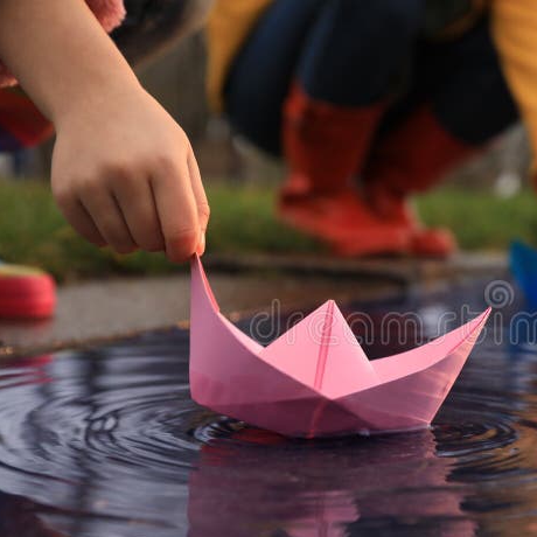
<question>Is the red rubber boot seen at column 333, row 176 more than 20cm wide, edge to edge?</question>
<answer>nope</answer>
